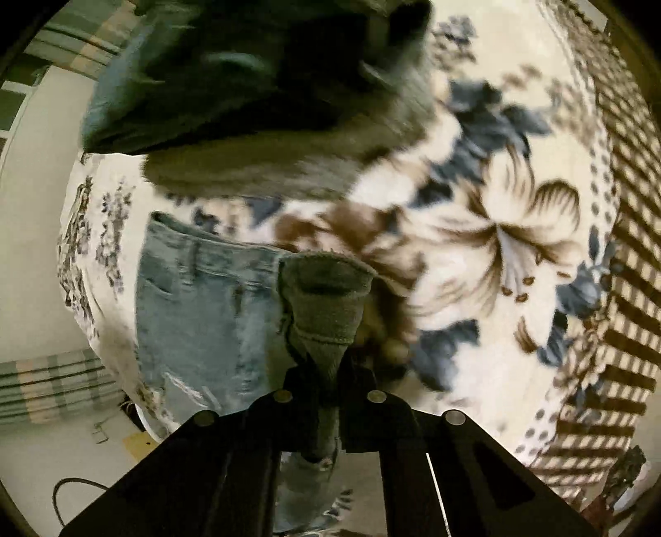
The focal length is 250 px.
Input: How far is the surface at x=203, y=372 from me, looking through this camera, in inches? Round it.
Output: roughly 10 inches
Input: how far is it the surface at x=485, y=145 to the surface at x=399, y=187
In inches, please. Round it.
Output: roughly 3 inches
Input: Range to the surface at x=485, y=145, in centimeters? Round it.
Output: roughly 14 centimeters
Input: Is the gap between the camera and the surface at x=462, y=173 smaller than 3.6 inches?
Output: no
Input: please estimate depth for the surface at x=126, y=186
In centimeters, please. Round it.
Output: roughly 35 centimeters
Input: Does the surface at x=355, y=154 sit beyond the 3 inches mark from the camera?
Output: yes
